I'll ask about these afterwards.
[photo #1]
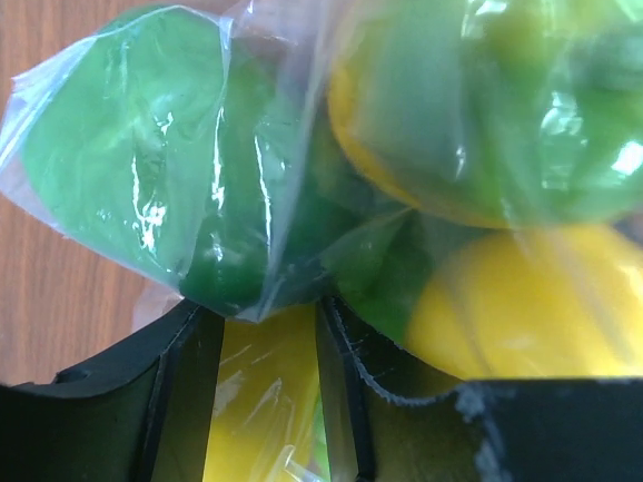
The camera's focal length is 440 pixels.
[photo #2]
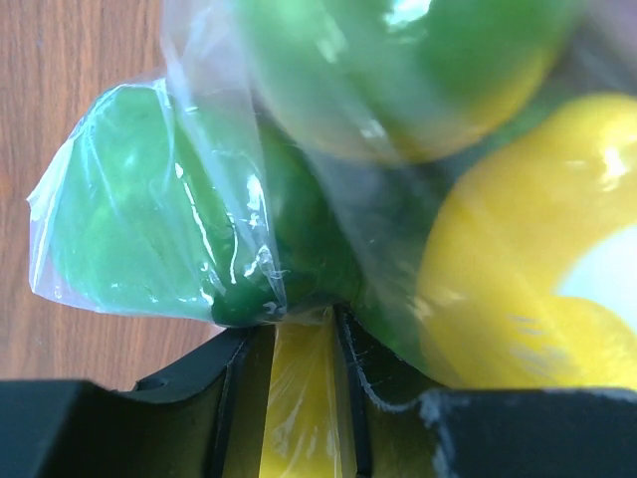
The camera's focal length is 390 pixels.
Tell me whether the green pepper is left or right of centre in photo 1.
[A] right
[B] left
B
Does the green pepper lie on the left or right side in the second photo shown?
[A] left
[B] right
A
